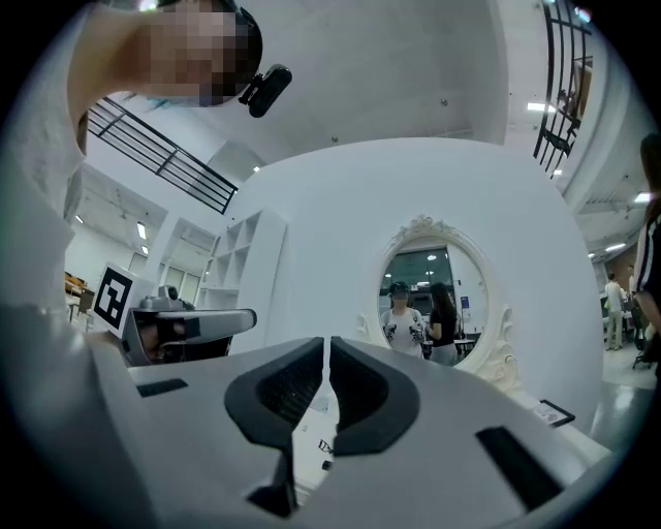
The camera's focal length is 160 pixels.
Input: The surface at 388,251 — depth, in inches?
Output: In this image, the depth of the surface at 388,251 is roughly 27 in.
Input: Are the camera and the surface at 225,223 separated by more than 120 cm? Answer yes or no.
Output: yes
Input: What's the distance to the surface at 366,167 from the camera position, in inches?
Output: Looking through the camera, the surface at 366,167 is about 40 in away.
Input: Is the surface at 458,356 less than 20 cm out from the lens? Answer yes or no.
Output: no
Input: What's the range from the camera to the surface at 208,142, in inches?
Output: The surface at 208,142 is at a depth of 105 in.
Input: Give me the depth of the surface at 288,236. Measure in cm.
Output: The camera sees the surface at 288,236 at a depth of 120 cm.
